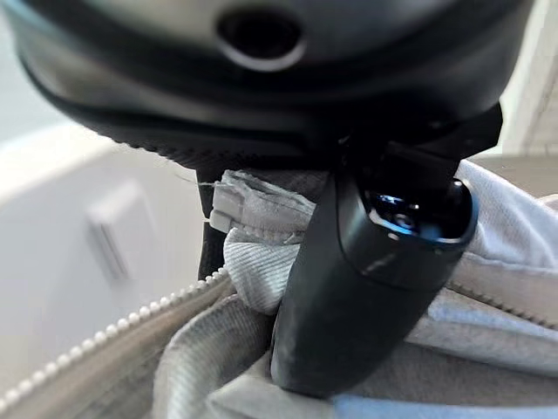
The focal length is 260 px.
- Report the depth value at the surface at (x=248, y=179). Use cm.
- 8.3 cm
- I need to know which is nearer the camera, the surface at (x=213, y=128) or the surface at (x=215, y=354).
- The surface at (x=213, y=128)
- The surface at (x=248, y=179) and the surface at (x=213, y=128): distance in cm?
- 2.3 cm
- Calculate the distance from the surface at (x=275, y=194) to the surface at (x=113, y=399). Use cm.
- 9.3 cm
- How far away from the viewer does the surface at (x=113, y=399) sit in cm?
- 9.3 cm
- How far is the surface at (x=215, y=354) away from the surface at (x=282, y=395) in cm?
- 2.8 cm
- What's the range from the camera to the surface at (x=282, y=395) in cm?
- 9.5 cm
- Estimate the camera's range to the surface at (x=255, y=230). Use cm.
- 8.6 cm
